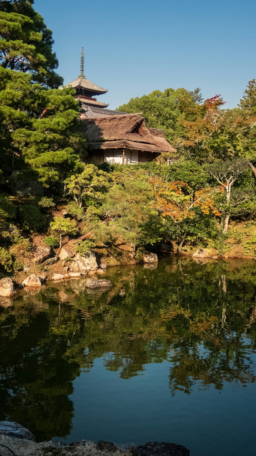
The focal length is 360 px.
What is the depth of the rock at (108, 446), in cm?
572.3
